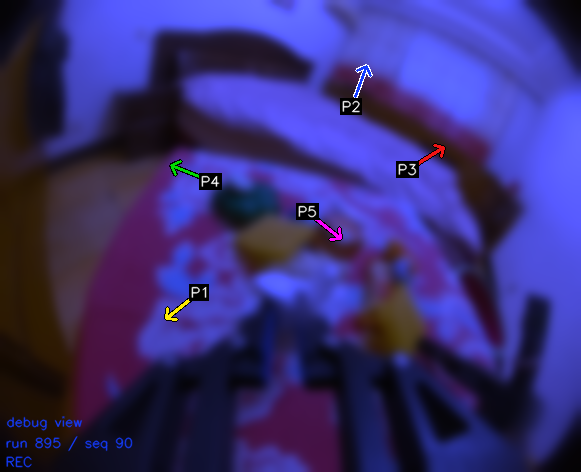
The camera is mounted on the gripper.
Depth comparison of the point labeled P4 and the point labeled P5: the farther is the point labeled P4.
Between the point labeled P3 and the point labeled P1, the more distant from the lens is the point labeled P3.
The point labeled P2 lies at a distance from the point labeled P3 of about 1.633m.
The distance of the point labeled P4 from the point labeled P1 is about 0.284m.
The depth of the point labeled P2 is 2.415m.
